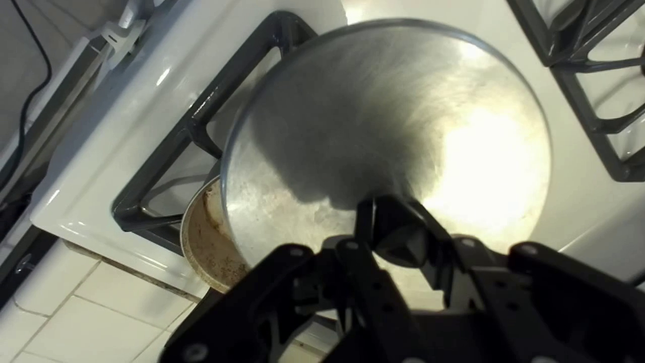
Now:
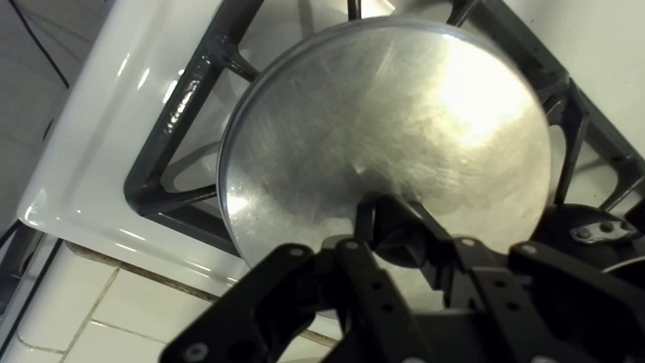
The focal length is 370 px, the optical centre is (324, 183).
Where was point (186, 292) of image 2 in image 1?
[149, 281]
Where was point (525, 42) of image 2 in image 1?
hidden
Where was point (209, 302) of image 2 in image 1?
[167, 291]
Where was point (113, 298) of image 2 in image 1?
[92, 281]
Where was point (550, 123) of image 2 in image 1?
hidden
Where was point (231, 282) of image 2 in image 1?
[183, 277]
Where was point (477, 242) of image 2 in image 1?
on the gripper
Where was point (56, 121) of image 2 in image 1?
[69, 160]
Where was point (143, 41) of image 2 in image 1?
[140, 116]
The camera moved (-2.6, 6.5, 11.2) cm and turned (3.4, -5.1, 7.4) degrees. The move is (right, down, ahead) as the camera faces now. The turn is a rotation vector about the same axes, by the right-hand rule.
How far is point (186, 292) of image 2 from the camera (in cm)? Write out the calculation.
Same point in image 1: (149, 281)
Lens distortion: small
Corrected for the turn = (149, 281) rotated by (-3.4, 5.1, -7.4) degrees = (200, 320)
Disparity in y = 320 − 292 = 28 px
Pixels from centre = 320 − 183 = 137 px
Depth = (focal length × move down − pixels from centre × move ahead) / disparity = (370 × 6.5 − 137 × 11.2) / 28 = (2405 − 1534.4) / 28 = 870.6 / 28 = 31.1 cm
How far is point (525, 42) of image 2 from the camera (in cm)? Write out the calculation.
Same point in image 1: hidden, so can't triangulate
Depth ≈ 26.4 cm
